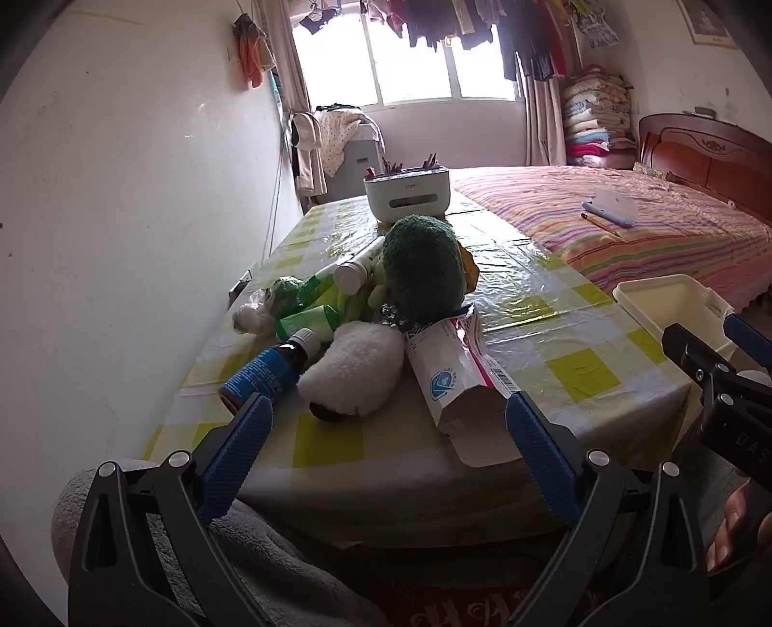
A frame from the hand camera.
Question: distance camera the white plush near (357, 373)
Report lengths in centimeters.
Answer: roughly 21.5 cm

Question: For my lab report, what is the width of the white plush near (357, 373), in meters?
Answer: roughly 0.061 m

